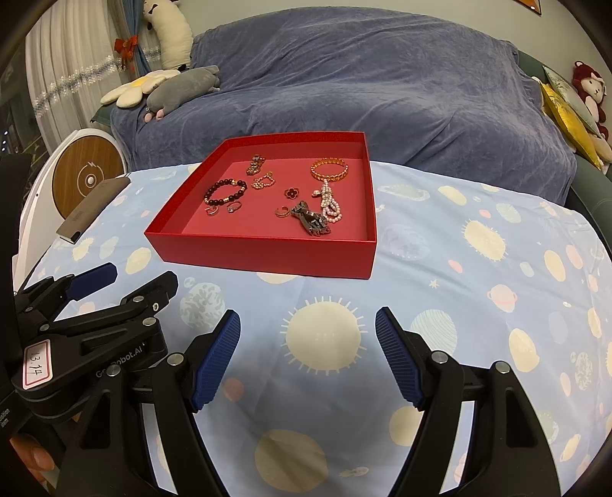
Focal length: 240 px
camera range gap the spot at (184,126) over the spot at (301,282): 23.0in
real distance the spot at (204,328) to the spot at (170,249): 3.8in
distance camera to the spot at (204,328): 7.5in
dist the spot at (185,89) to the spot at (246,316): 48.2in
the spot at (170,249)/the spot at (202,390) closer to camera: the spot at (202,390)
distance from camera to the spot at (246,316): 7.8in
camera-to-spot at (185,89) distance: 34.1in
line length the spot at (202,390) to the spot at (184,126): 41.1in
